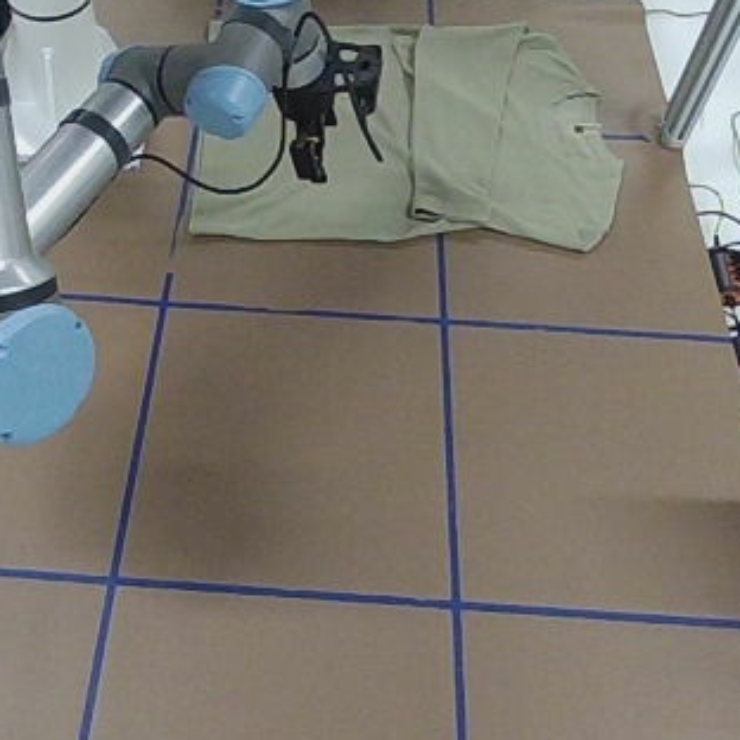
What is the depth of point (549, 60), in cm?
156.2
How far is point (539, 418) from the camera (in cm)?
114.4
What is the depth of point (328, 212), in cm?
135.0
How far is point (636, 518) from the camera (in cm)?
106.6
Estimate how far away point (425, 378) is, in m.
1.181
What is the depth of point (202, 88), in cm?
86.8
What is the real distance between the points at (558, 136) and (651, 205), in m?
0.191
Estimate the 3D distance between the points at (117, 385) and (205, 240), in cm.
27.3
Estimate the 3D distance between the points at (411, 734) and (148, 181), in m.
0.881
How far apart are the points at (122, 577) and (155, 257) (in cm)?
48.5
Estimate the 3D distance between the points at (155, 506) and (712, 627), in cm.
65.7
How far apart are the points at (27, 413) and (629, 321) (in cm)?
88.6
